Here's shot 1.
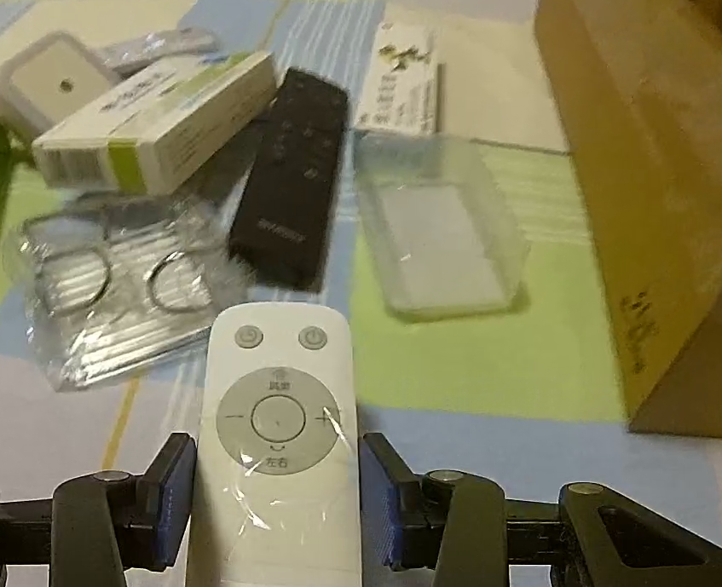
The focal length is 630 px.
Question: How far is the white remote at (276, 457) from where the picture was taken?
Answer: Roughly 13.7 centimeters from the viewpoint.

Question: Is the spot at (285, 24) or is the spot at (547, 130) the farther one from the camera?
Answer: The spot at (285, 24) is farther.

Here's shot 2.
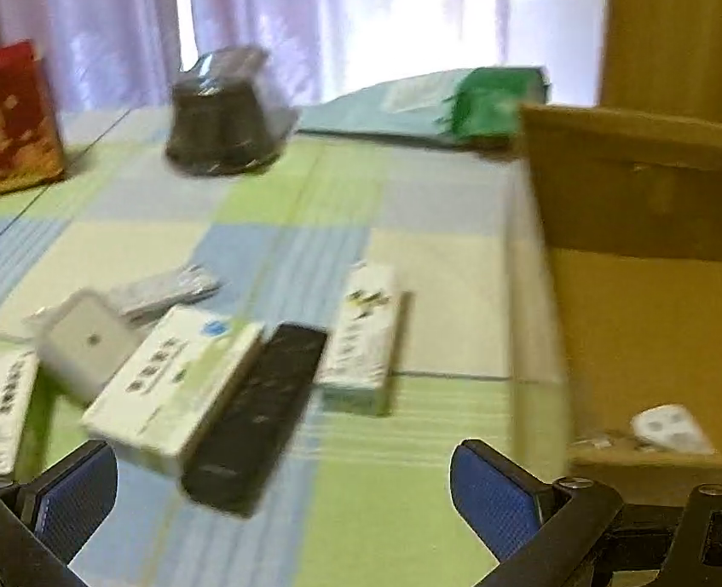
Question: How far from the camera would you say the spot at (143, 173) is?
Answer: Somewhere near 64.5 centimeters.

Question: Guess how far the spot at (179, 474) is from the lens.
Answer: That's 33.7 centimeters.

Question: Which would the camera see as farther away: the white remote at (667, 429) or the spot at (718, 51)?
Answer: The spot at (718, 51), I'd say.

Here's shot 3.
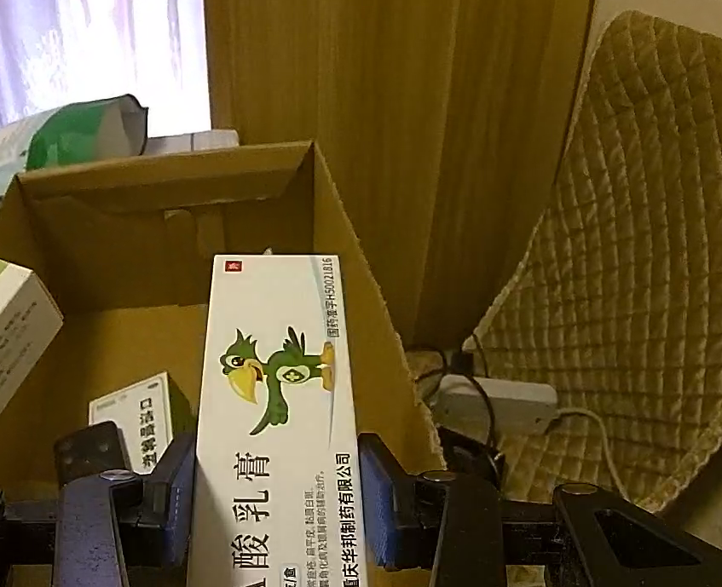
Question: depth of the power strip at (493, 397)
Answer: I'd estimate 76.2 centimeters.

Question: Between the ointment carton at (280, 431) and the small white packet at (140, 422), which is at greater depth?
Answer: The more distant is the small white packet.

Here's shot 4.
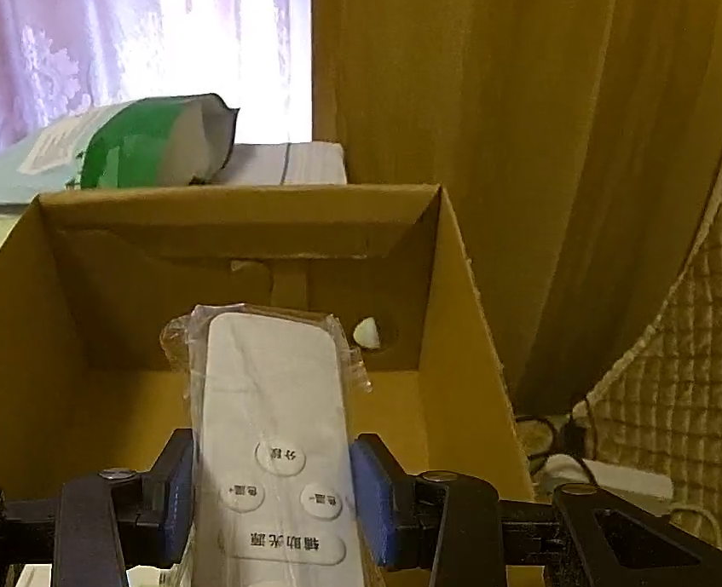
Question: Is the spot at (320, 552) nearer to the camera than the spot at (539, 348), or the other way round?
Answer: The spot at (320, 552) is nearer the lens.

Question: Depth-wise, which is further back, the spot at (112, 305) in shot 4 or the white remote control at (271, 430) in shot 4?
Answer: That's the spot at (112, 305) in shot 4.

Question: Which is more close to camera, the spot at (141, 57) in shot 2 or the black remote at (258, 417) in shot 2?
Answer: The black remote at (258, 417) in shot 2, I think.

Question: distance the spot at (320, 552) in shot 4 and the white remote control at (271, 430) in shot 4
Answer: 3.2 centimeters

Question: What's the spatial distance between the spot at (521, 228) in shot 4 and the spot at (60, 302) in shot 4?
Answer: It's about 53.1 centimeters.

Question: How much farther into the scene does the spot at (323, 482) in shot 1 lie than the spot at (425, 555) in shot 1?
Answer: About 3.8 centimeters.

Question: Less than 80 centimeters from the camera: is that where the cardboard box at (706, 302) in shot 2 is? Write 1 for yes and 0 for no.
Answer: 1

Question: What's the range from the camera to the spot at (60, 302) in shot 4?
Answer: Estimated at 32.2 centimeters.

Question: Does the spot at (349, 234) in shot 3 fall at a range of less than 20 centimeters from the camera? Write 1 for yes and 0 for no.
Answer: 0

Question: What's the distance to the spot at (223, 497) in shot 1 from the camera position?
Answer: 13.1 centimeters from the camera.

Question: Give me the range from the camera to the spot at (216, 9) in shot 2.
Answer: Somewhere near 148.2 centimeters.

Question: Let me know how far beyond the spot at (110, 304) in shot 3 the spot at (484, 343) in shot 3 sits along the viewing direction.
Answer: I'd say 46.7 centimeters.

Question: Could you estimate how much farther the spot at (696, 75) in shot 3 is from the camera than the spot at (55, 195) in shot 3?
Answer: 16.1 centimeters behind.

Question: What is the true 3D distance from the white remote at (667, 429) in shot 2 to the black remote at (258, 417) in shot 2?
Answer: approx 24.4 centimeters

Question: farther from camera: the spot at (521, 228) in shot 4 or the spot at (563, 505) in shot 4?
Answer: Probably the spot at (521, 228) in shot 4.

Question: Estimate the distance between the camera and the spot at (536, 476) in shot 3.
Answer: 76.7 centimeters or so.

